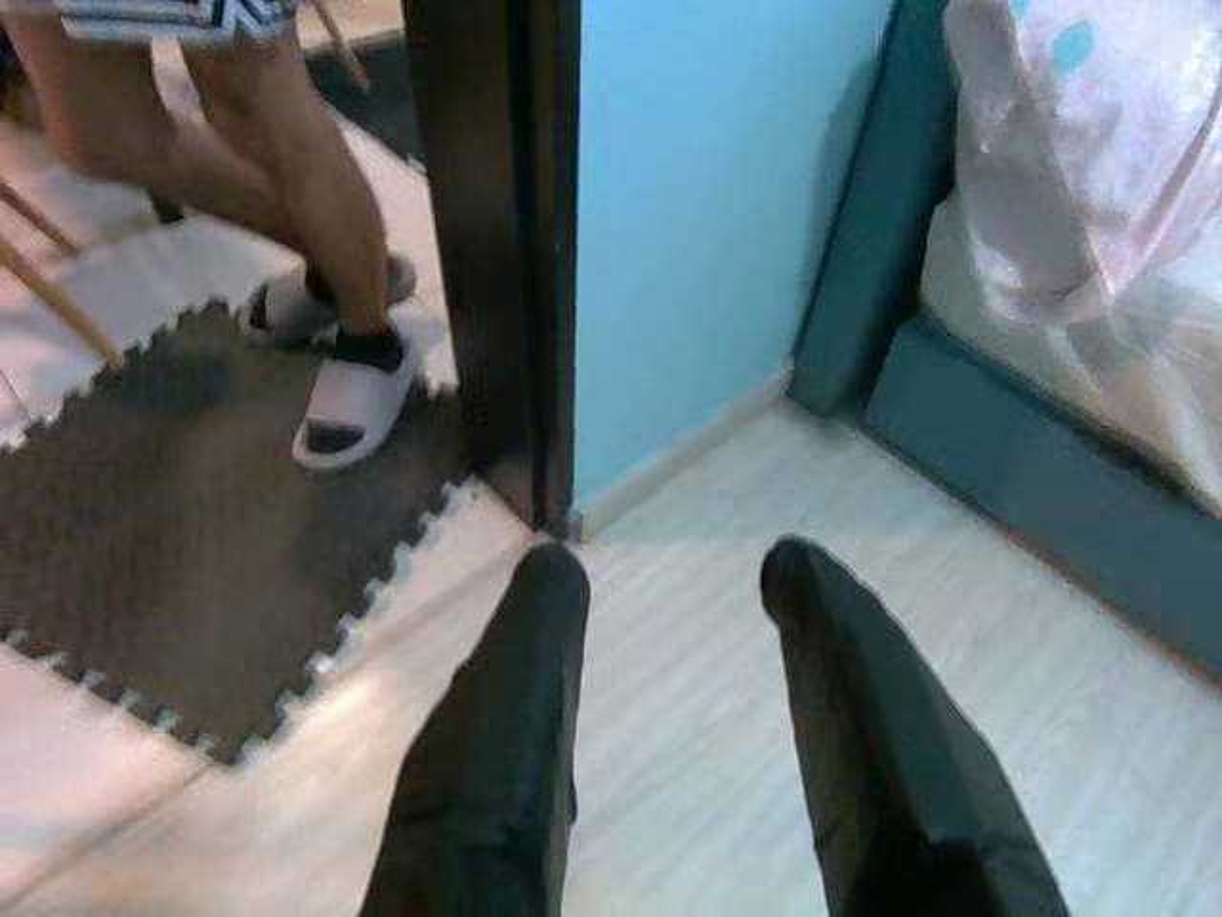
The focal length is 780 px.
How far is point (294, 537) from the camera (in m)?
0.913
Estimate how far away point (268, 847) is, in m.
0.716
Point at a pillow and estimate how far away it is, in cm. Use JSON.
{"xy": [1089, 142], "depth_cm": 66.2}
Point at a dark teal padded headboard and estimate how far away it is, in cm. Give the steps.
Pixel: (884, 195)
Opposite edges: (845, 196), (929, 220)
Size in pixels = √((929 - 845)² + (220 - 196)²) = 87 px
Physical size ≈ 9.9 cm
Depth = focal length · physical size / size in pixels = 780 · 9.9 / 87 = 88.8 cm
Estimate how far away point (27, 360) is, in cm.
106.6
